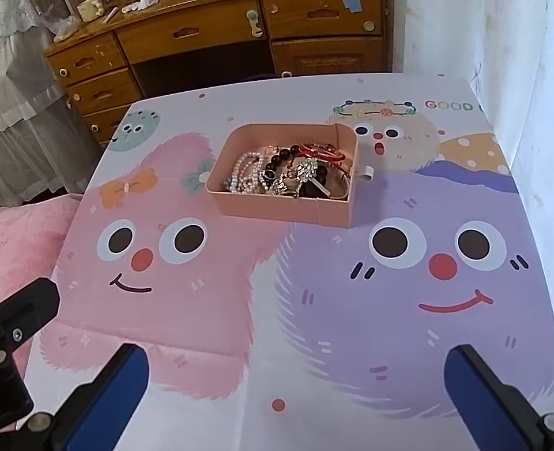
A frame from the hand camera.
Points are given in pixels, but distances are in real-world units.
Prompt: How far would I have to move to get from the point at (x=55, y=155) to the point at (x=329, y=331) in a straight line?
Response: 56 inches

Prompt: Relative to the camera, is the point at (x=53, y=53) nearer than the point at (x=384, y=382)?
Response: No

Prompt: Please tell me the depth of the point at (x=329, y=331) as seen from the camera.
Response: 14 inches

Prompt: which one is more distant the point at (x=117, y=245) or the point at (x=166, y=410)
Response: The point at (x=117, y=245)

